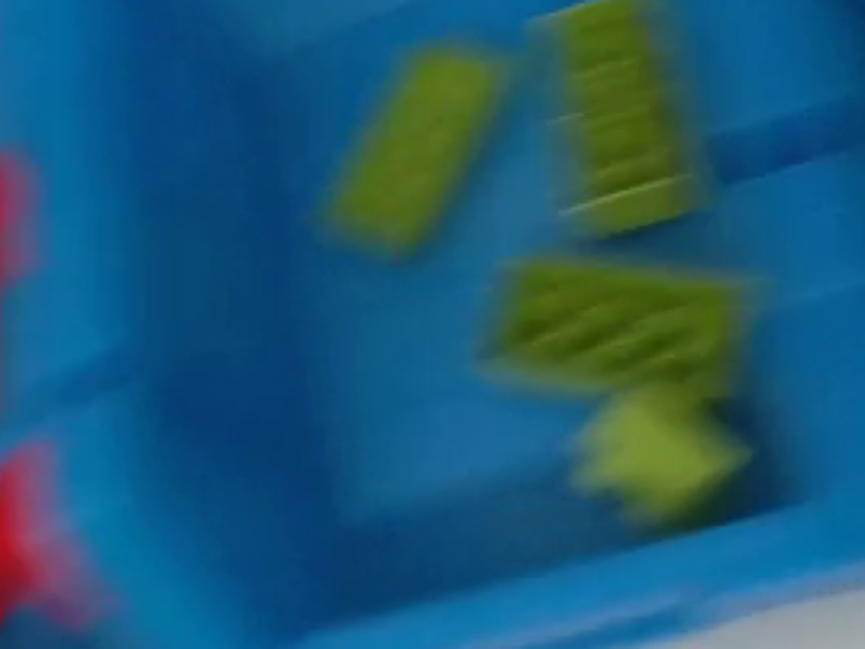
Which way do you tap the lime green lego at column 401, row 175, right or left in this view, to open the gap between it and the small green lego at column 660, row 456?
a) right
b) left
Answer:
b
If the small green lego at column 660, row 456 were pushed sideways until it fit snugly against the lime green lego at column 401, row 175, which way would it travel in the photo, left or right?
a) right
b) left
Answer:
b
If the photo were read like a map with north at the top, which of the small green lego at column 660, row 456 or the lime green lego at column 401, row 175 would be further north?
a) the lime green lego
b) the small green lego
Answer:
a
